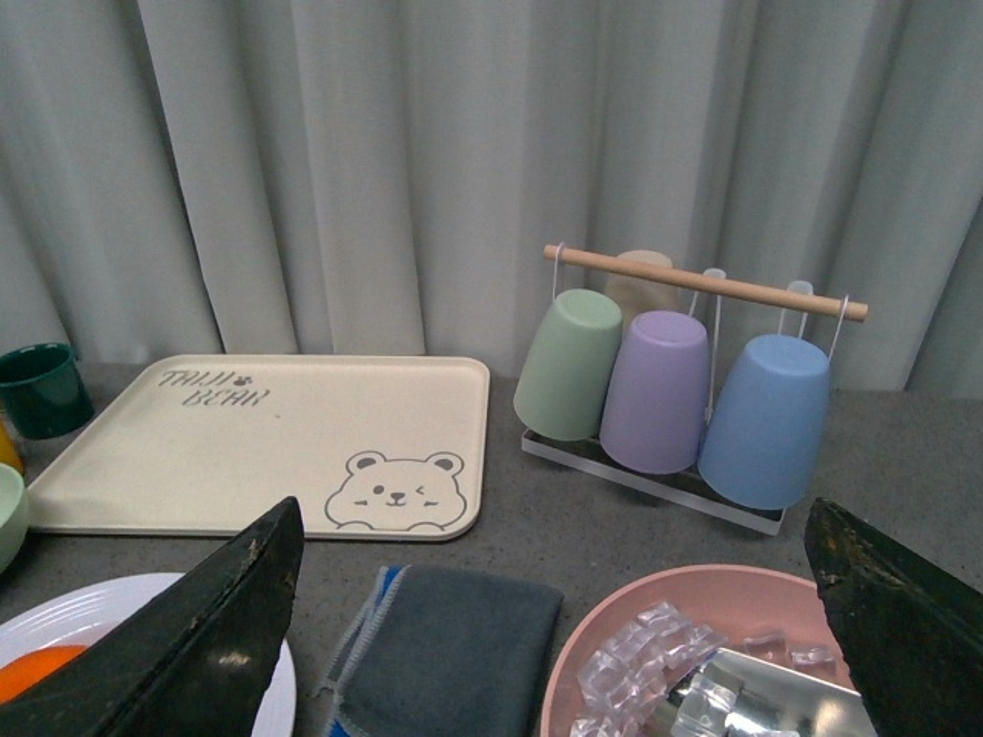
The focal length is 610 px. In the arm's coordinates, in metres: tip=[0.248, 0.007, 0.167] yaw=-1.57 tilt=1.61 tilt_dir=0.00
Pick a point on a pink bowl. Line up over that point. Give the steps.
Pink bowl: at (610, 625)
Where the gripper would land: below the image
Error right in the image ≈ 0.046 m
Error up in the image ≈ 0.136 m
Image right, in the arm's axes = (cos(yaw), sin(yaw)) = (cos(-1.57), sin(-1.57)) = (0.001, -1.000)
Image up, in the arm's axes = (-sin(yaw), cos(yaw)) = (1.000, 0.001)
Move = error right · image right + error up · image up = 0.046 · (0.001, -1.000) + 0.136 · (1.000, 0.001) = (0.136, -0.046) m
Goal = tip + move = (0.248, 0.007) + (0.136, -0.046) = (0.384, -0.039) m
Length of the move = √(0.136² + (-0.046)²) = 0.144 m
Already lined up (within 0.02 m)? 0.144 ≥ 0.02, so no
